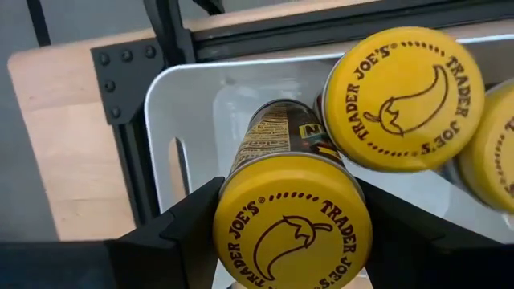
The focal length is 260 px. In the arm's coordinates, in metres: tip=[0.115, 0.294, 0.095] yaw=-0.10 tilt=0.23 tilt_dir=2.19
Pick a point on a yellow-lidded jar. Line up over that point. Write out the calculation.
Yellow-lidded jar: pixel (486, 156)
Going straight down, the gripper lands at: (283, 192)
Error right in the image ≈ 0.066 m
Error up in the image ≈ 0.020 m
Image right, in the arm's axes = (cos(yaw), sin(yaw)) = (cos(-0.10), sin(-0.10)) = (0.995, -0.100)
Image up, in the arm's axes = (-sin(yaw), cos(yaw)) = (0.100, 0.995)
Move = error right × image right + error up × image up = 0.066 × (0.995, -0.100) + 0.020 × (0.100, 0.995) = (0.068, 0.013) m
New position = tip + move = (0.115, 0.294) + (0.068, 0.013) = (0.183, 0.307) m
Length of the move = √(0.068² + 0.013²) = 0.069 m
Already lined up (within 0.02 m)? 0.069 ≥ 0.02, so no
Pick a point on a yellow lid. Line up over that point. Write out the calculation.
Yellow lid: pixel (404, 104)
Going straight down, the gripper lands at: (283, 192)
Error right in the image ≈ 0.039 m
Error up in the image ≈ 0.036 m
Image right, in the arm's axes = (cos(yaw), sin(yaw)) = (cos(-0.10), sin(-0.10)) = (0.995, -0.100)
Image up, in the arm's axes = (-sin(yaw), cos(yaw)) = (0.100, 0.995)
Move = error right × image right + error up × image up = 0.039 × (0.995, -0.100) + 0.036 × (0.100, 0.995) = (0.042, 0.032) m
New position = tip + move = (0.115, 0.294) + (0.042, 0.032) = (0.157, 0.326) m
Length of the move = √(0.042² + 0.032²) = 0.053 m
Already lined up (within 0.02 m)? 0.053 ≥ 0.02, so no
